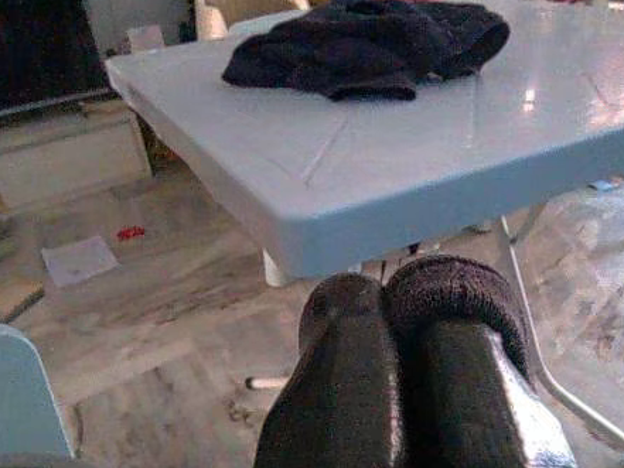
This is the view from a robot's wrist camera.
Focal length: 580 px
In this image, the depth of pixel [377, 176] is roughly 36.8 centimetres.
The 3D distance between pixel [239, 410] and pixel [377, 176] comes to 93.4 centimetres.
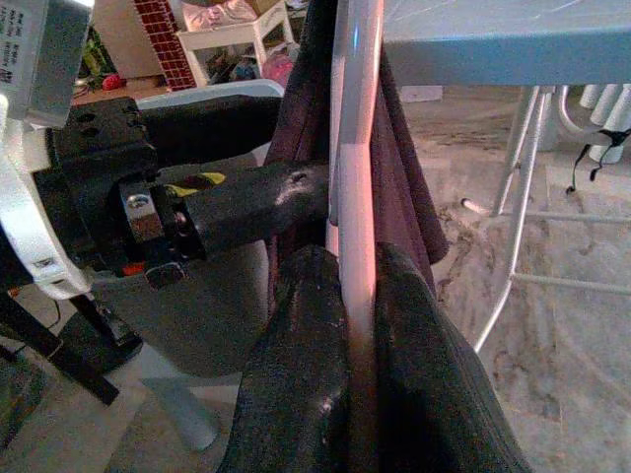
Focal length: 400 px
In this image, the depth of pixel [593, 97] is roughly 138.5 centimetres.
The 3D distance between pixel [569, 181] and pixel [593, 97] comes to 40.2 centimetres.
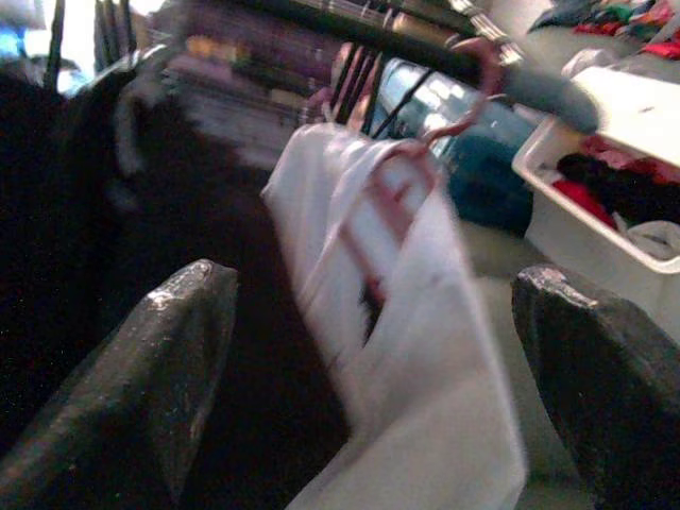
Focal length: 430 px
In this image, the depth of pixel [623, 390] is roughly 6.5 centimetres.
The 3D distance between pixel [224, 306] and pixel [623, 390] comes to 7.1 centimetres.
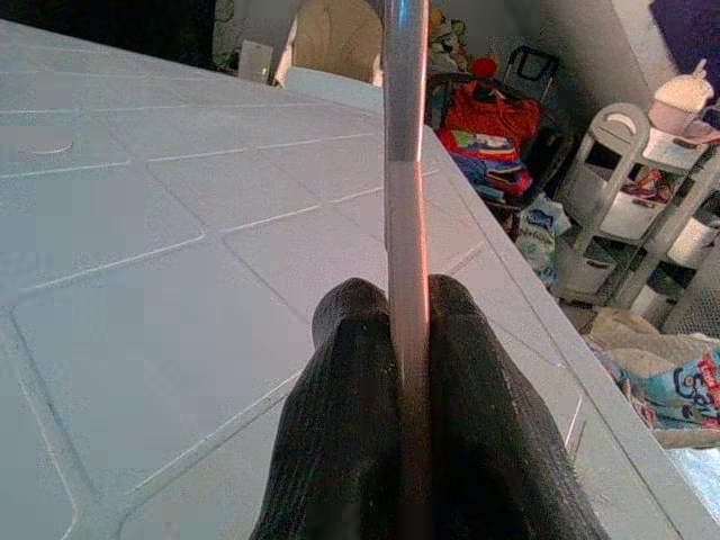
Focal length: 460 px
In this image, the depth of pixel [260, 344] is roughly 19.9 centimetres.
The 3D distance between pixel [161, 322] and pixel [45, 107] comes to 27.6 centimetres.
